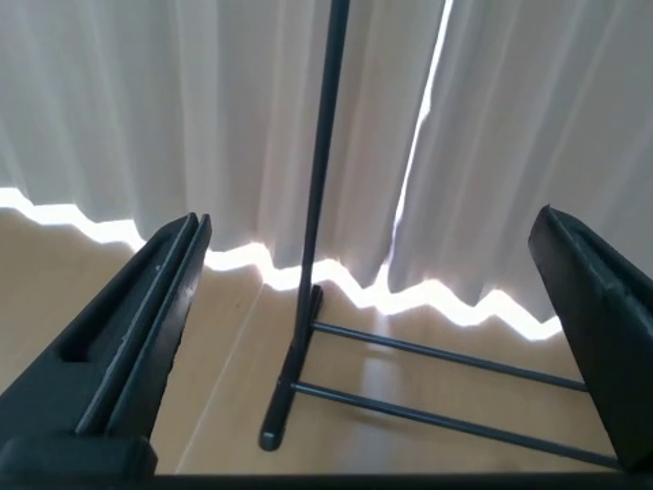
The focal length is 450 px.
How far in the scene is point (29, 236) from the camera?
3.883ft

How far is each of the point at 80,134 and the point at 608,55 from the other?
108.4 centimetres

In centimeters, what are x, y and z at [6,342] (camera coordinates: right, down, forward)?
(-66.8, 20.3, 94.3)

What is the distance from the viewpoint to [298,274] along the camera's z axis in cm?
112.4

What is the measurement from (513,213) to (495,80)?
0.874ft

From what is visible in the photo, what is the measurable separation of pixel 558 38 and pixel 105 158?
983mm

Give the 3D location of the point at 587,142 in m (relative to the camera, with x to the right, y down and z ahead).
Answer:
(0.473, -0.188, 0.796)

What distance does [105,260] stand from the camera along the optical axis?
3.736 ft

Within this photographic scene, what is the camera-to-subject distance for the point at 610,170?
0.803 meters

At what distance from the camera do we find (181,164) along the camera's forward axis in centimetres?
105.1

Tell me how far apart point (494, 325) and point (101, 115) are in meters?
1.027

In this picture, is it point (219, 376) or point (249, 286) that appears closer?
point (219, 376)

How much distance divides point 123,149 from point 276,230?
1.298ft

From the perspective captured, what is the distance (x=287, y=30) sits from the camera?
783 millimetres

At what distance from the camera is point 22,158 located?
1.140 meters

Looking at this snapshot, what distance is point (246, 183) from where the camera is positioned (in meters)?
1.022

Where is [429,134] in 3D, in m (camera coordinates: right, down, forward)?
(0.197, -0.214, 0.848)

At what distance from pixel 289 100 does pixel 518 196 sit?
1.603 feet

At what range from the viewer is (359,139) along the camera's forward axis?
925mm

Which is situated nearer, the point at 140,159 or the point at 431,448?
the point at 431,448

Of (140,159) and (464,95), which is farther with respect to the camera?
(140,159)
